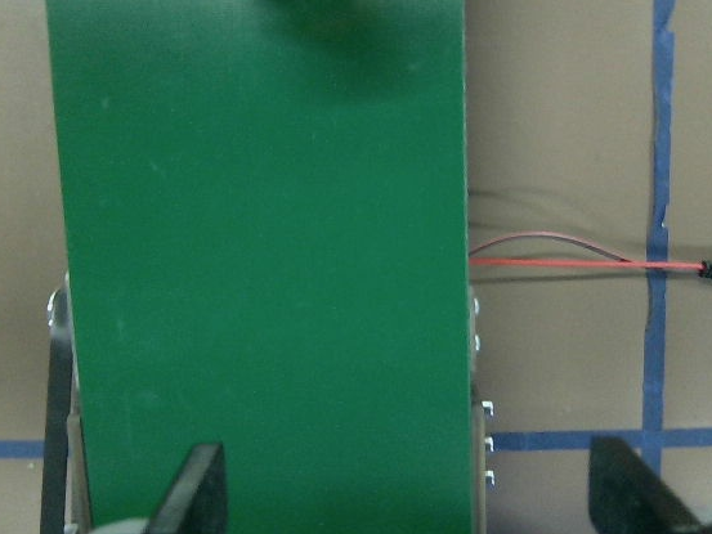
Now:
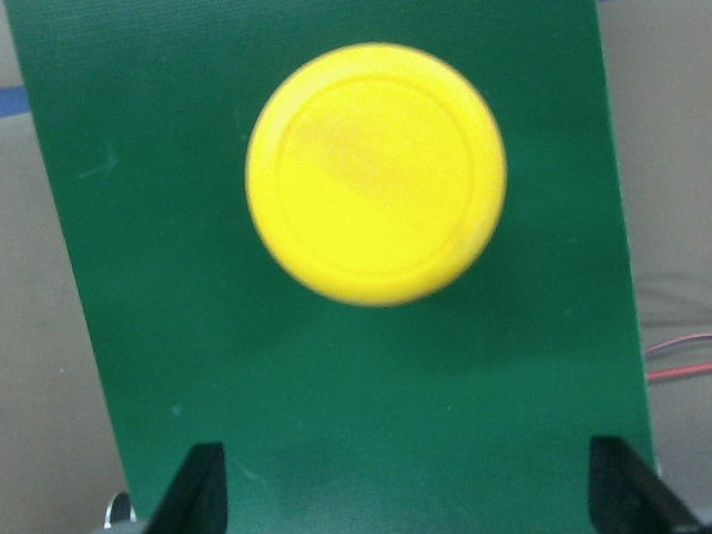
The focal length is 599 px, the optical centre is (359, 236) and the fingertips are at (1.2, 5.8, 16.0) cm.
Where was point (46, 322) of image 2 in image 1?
[30, 150]
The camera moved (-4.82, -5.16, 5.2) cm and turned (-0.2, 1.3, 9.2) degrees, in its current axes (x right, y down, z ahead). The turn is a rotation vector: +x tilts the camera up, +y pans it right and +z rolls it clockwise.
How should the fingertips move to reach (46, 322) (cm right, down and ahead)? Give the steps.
Same point in image 1: (30, 150)
Lens distortion: small
Without the rotation = (30, 150) rotated by (0.2, -1.3, -9.2) degrees = (2, 202)
Disparity in y = 202 − 322 = -120 px
Pixels from centre = 202 − 236 = -34 px
Depth = (focal length × move down − pixels from centre × move ahead) / disparity = (599 × (-5.16) − (-34) × 5.2) / (-120) = (-3090.84 − (-176.8)) / (-120) = -2914.04 / (-120) = 24.3 cm
Right of the camera = (x − centre x) × depth / focal length = (46 − 359) × 24.3 / 599 = -12.7 cm
Down from the camera = (y − centre y) × depth / focal length = (322 − 236) × 24.3 / 599 = 3.5 cm
From the fingertips = (right, down, depth) − fingertips = (-12.7, 3.5, 24.3) − (1.2, 5.8, 16.0) = (-13.9, -2.3, 8.3) cm
Would closing now pinch that exact spot? no
